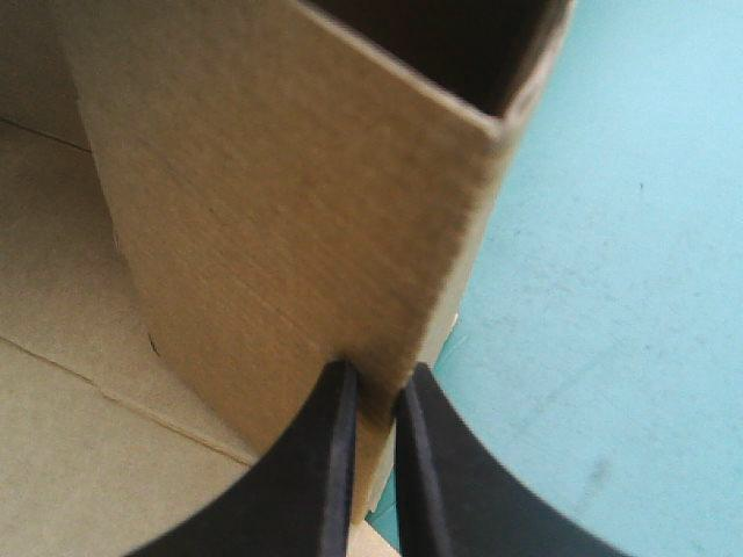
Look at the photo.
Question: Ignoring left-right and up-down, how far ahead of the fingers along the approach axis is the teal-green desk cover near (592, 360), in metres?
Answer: 0.113

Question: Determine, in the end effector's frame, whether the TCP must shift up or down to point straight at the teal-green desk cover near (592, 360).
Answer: down

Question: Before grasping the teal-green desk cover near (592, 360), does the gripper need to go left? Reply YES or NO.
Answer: NO

